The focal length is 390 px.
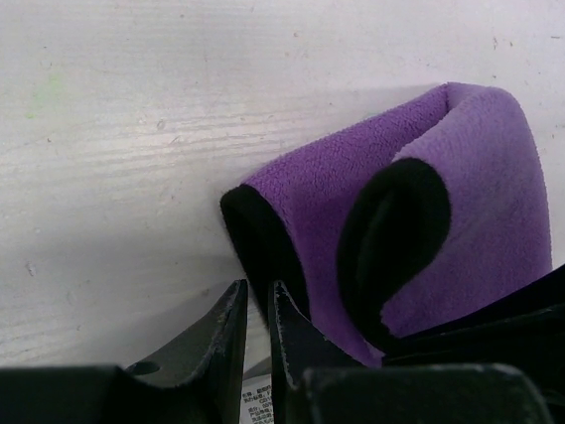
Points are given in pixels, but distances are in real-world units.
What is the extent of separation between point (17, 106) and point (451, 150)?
151 mm

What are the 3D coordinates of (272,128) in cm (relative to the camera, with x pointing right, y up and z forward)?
(-0.4, 3.6, 16.8)

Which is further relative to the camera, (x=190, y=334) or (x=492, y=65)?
(x=492, y=65)

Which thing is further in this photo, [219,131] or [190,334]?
[219,131]

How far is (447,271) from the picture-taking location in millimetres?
167

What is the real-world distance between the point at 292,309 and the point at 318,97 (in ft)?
0.347

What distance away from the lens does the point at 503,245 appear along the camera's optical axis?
0.570ft

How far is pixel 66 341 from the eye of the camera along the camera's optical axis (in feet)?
0.432

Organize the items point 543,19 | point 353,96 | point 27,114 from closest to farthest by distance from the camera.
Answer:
1. point 27,114
2. point 353,96
3. point 543,19

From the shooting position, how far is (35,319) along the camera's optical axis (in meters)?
0.128

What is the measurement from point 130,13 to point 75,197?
0.071m

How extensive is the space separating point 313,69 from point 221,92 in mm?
46

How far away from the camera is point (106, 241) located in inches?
5.45

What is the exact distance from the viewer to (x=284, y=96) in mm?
171

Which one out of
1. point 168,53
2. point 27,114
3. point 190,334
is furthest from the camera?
point 168,53

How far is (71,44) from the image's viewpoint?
135 millimetres

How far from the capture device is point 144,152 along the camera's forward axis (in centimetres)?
14.5

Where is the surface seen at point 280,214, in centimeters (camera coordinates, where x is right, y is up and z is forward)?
(-0.1, -0.1, 14.7)

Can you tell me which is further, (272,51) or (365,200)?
(272,51)

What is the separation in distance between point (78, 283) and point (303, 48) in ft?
0.441

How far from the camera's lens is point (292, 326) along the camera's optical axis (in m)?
0.097

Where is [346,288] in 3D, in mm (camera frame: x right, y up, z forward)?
(24, -29, 145)

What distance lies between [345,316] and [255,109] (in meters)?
0.094
